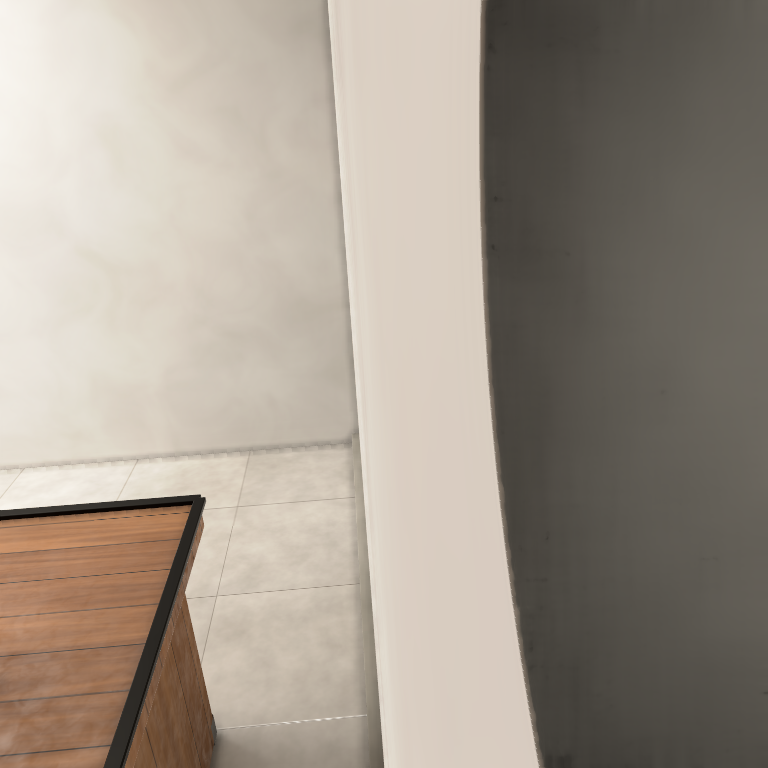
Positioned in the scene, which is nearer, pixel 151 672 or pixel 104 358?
pixel 151 672

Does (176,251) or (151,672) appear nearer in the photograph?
(151,672)

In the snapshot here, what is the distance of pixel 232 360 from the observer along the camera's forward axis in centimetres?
336.7

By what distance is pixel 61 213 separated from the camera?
3017 mm

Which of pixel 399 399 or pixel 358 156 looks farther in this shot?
pixel 358 156

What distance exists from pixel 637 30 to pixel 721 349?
0.094 metres

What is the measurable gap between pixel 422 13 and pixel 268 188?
3.180m

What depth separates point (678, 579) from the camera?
7.08 inches

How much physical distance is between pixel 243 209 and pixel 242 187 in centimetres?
9.9

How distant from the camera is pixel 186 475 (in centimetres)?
338.8

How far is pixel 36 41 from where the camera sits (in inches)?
107.59

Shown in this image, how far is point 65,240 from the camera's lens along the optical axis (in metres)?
3.067

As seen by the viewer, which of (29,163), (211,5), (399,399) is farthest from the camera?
(29,163)

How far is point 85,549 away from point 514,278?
1534mm

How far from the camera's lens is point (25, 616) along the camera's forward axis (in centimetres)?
137.9

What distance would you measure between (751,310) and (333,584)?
2.595 metres

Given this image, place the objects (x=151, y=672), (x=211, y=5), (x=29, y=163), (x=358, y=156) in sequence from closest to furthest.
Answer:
(x=358, y=156), (x=151, y=672), (x=211, y=5), (x=29, y=163)

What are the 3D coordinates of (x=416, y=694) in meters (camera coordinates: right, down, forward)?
(0.003, 0.032, 0.068)

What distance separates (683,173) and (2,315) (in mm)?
3595

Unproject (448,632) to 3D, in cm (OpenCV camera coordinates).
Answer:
(0.3, 1.3, 3.5)

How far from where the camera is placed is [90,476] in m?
3.425

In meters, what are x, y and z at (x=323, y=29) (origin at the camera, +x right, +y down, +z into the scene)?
(-0.256, -1.499, 2.788)

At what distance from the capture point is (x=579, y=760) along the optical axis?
0.925 ft
